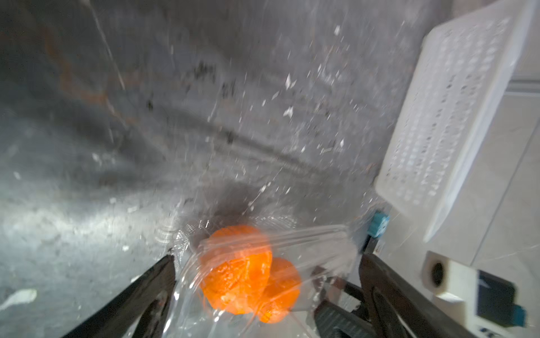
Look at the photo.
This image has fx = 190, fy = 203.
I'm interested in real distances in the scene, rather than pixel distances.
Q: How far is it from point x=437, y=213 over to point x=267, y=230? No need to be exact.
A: 0.25 metres.
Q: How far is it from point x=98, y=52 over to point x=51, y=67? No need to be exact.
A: 0.02 metres.
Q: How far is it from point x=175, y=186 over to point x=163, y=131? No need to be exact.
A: 0.04 metres.
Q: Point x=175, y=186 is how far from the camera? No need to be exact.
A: 0.13 metres.
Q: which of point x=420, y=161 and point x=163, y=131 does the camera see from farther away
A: Point x=420, y=161.
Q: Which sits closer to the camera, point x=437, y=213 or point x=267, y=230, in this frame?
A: Point x=267, y=230.
